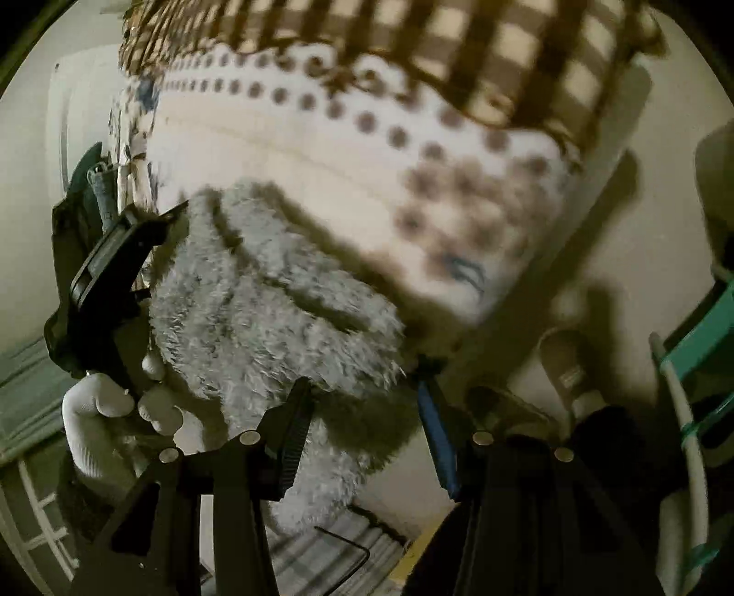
Input: In this picture, how far from the camera is the surface at (274, 448)? A rough figure will do.
Output: 8 centimeters
Input: Depth reading at the surface at (178, 455)? A rough figure will do.
Output: 7 centimeters
Input: Is the surface at (175, 478) nearer to the point the photo was taken from than the surface at (316, 379)?
Output: yes
Input: The surface at (253, 443) and the surface at (223, 504): which of them is farther from the lens?
Output: the surface at (253, 443)
Input: What is the Euclidean distance between the surface at (253, 443) and the surface at (316, 379)? A rough figure will do.
Output: 5 centimeters
Input: Can you tell if the surface at (160, 509) is more than 9 centimeters away from the camera?
Output: no
Input: Compute the norm of the vector from the surface at (175, 478) to the surface at (178, 455). A rough figure will do.
Output: 1 centimeter
Input: What's the 3D distance the surface at (223, 504) to the surface at (160, 509)? A rough figure will do.
Output: 2 centimeters
